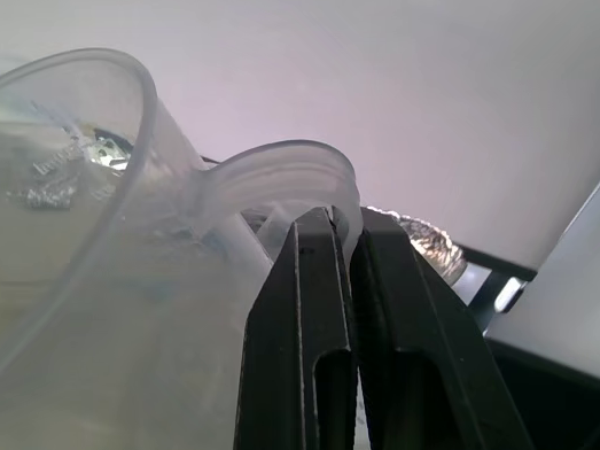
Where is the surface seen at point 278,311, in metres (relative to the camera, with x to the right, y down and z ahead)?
(-0.003, 0.012, 0.063)

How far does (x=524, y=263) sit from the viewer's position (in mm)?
767

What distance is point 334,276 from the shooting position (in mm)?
69

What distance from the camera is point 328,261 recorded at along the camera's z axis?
7.1cm

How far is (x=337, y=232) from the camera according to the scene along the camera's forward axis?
0.257ft

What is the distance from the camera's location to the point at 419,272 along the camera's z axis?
7.1 centimetres

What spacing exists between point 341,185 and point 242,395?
0.042 metres

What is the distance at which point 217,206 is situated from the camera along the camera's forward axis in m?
0.090

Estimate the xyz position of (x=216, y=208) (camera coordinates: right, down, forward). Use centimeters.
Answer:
(-1.7, -0.3, 9.0)

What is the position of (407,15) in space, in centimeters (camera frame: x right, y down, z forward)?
(14.1, -27.4, 58.2)

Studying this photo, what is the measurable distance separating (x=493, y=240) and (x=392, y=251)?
747mm

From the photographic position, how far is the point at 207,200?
90mm

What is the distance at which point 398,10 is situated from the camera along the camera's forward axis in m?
0.580

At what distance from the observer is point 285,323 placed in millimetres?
63
